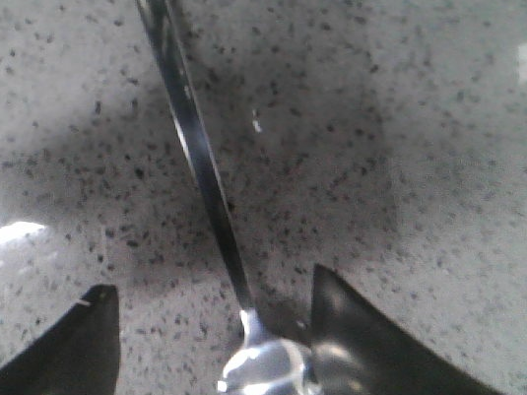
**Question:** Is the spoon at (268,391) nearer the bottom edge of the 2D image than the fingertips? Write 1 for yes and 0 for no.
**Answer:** 1

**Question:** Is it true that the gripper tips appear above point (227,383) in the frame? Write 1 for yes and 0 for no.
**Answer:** 1

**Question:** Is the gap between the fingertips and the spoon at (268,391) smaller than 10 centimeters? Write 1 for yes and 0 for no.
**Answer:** 1

